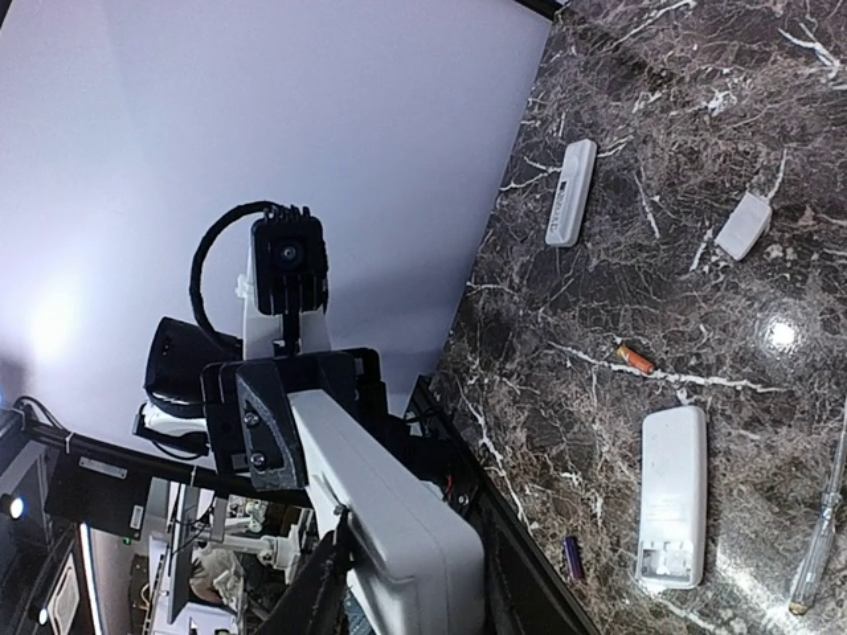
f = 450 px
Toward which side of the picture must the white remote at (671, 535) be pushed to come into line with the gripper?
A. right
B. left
B

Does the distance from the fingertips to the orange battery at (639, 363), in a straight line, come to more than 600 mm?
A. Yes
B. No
B

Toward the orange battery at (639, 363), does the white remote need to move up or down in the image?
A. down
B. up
B

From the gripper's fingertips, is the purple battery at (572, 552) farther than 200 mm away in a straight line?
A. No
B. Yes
B

